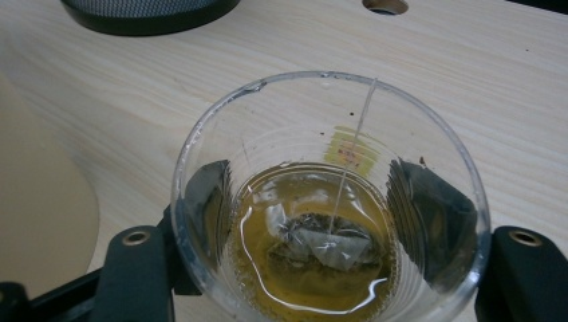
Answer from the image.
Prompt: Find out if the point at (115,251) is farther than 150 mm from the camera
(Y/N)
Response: N.

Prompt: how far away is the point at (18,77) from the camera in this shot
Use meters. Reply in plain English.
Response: From the lens, the point at (18,77) is about 0.232 m away.

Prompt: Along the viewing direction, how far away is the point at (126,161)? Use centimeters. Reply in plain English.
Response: The point at (126,161) appears at a camera distance of 18.5 cm.

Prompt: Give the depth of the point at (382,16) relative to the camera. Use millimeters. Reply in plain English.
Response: The distance between the lens and the point at (382,16) is 301 mm.

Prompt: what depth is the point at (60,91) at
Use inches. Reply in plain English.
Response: The point at (60,91) appears at a camera distance of 8.8 in.

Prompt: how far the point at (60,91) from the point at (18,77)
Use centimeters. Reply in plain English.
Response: A string stretched from the point at (60,91) to the point at (18,77) would measure 4.4 cm.

